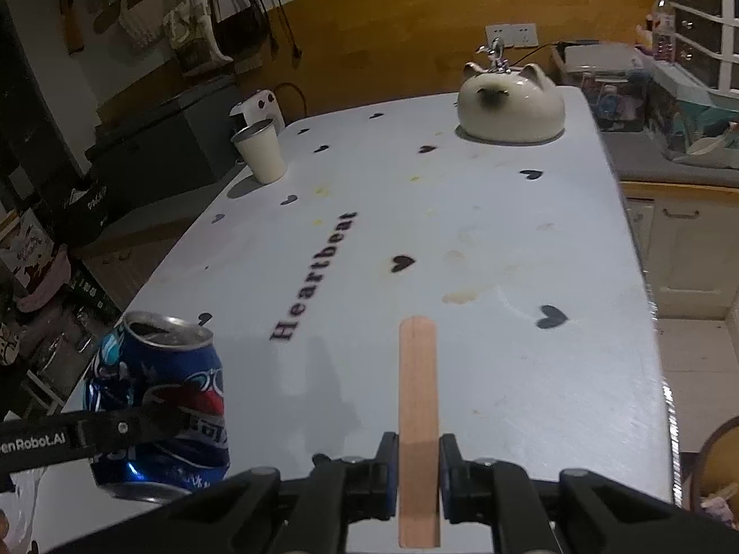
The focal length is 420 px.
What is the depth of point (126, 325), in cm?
16.5
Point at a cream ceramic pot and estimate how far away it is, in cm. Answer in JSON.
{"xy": [517, 107], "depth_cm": 52.9}
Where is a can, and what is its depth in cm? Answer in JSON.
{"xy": [154, 357], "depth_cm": 16.7}
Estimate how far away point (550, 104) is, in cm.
52.7
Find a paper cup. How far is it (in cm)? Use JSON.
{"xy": [256, 142], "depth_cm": 61.7}
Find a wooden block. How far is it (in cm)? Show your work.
Pixel: (417, 380)
Endpoints: (398, 432), (437, 432)
Size in the image = 437 − 398 = 39 px
Physical size ≈ 1.2 cm
Depth = focal length × physical size ÷ size in the image = 420 × 1.2 ÷ 39 = 12.9 cm
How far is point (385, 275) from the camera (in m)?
0.434
